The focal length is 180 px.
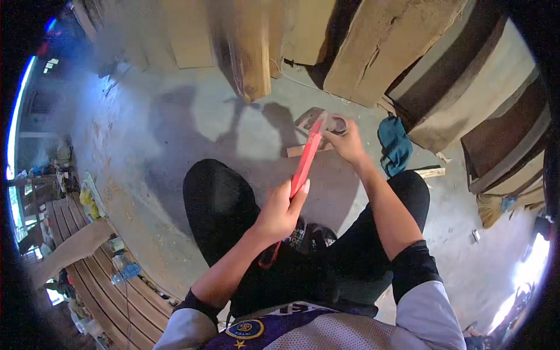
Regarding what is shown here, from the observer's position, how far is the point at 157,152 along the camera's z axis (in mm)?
799

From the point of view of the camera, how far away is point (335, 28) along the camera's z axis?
1.261 ft

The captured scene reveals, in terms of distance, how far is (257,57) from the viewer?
0.47 metres

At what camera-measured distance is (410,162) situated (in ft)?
2.04

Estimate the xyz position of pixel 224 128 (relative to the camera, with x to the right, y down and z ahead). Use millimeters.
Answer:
(-257, -212, 720)

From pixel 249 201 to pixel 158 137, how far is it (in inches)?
30.33

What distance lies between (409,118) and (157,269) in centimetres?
156.6

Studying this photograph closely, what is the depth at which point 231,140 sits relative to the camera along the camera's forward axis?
0.73 metres

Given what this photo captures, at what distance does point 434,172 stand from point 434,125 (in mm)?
245

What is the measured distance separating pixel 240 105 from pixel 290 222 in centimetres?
59.3

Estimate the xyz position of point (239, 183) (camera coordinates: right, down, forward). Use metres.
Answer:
(-0.104, 0.014, 0.410)

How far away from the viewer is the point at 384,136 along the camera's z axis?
63.1cm

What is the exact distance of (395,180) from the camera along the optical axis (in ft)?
1.25

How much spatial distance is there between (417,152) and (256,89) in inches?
27.35

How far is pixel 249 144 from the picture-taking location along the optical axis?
709 mm

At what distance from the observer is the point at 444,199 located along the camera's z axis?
600mm

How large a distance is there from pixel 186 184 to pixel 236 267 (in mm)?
219

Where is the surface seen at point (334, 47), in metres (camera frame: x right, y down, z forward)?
(0.161, -0.419, 0.449)
